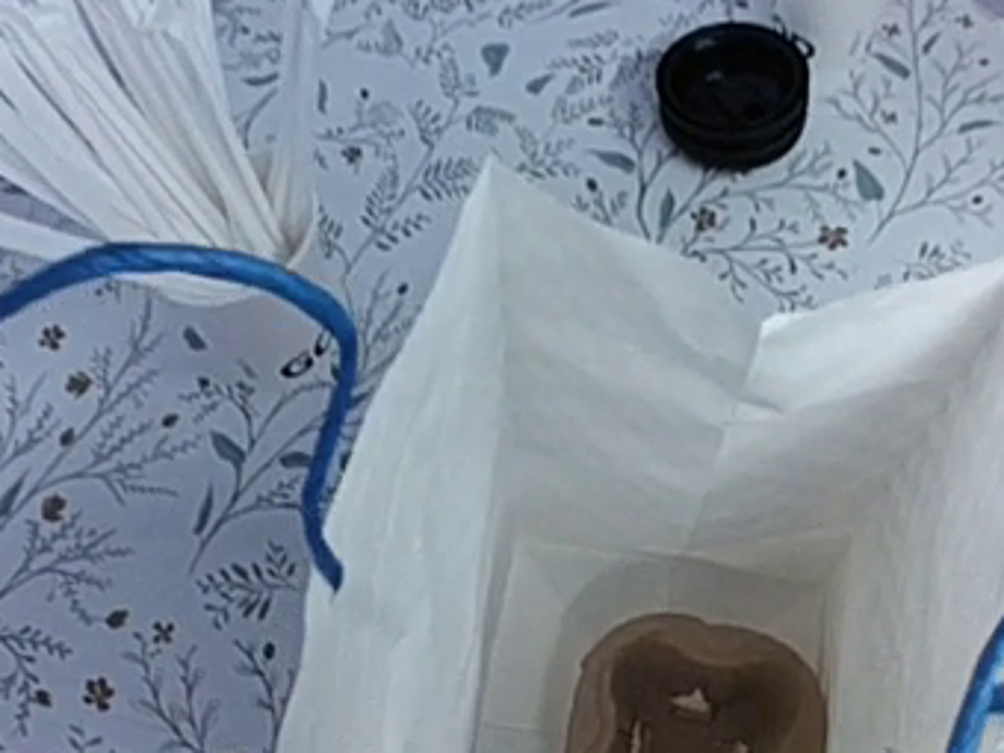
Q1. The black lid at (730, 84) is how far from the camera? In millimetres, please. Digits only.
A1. 580

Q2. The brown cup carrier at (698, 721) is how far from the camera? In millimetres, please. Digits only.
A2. 401

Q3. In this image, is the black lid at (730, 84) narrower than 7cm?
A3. No

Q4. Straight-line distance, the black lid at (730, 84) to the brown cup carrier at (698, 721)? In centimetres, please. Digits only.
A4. 35.9

